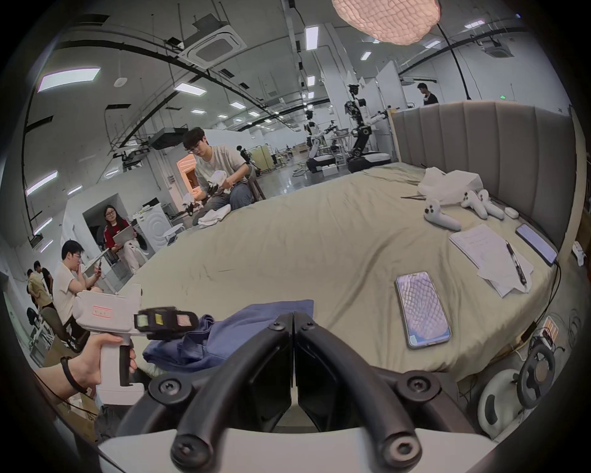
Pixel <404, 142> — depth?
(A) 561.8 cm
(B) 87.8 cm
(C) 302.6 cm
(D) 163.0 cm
(B) 87.8 cm
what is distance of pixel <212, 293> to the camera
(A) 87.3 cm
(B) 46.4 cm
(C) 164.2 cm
(B) 46.4 cm
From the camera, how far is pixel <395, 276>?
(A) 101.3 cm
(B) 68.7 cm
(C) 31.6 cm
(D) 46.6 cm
(C) 31.6 cm
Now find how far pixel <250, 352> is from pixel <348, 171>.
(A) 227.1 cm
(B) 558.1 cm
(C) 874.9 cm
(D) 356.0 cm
(D) 356.0 cm
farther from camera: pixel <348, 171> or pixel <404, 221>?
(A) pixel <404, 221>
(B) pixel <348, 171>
(B) pixel <348, 171>
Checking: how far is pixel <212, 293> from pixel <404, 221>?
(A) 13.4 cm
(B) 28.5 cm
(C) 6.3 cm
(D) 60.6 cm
(D) 60.6 cm
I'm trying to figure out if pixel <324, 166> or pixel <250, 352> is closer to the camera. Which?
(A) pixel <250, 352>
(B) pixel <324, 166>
(A) pixel <250, 352>
